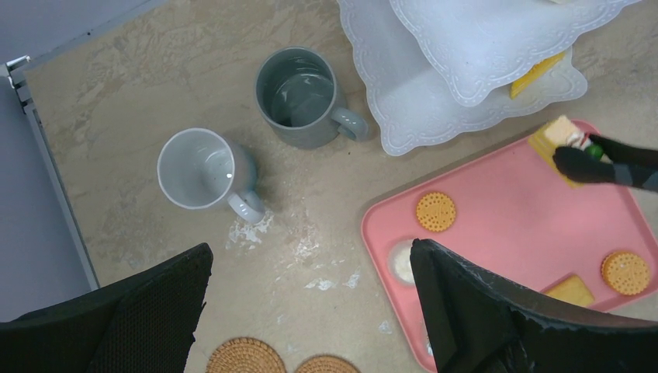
Is less or more of the pink rectangular tray at (538, 229) found on the photo's right half than on its left half?
(A) less
(B) more
(B)
Compared with panning left, does panning the camera right carry more or less chance of the white mug at (206, 166) blocking the middle of the view?
(A) less
(B) more
(A)
From the camera's view, to sweep the white mug at (206, 166) away from the gripper, do you sweep to the right?
(A) yes
(B) no
(B)
